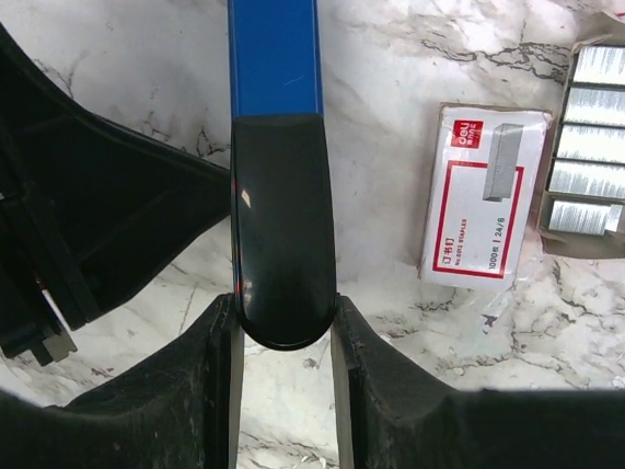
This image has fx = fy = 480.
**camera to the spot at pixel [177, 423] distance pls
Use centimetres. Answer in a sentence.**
The z-distance from the camera to the spot at pixel [177, 423] is 6.3 cm.

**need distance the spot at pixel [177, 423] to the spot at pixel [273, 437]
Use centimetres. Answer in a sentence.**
The vector from the spot at pixel [177, 423] to the spot at pixel [273, 437] has a length of 19.8 cm.

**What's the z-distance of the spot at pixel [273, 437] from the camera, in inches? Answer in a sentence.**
The range from the camera to the spot at pixel [273, 437] is 9.6 in.

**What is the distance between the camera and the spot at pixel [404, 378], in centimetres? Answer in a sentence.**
The camera sees the spot at pixel [404, 378] at a depth of 8.1 cm.

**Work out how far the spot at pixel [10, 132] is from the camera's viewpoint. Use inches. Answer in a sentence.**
The spot at pixel [10, 132] appears at a camera distance of 4.6 in.

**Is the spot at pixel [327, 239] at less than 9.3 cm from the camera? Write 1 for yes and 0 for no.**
0

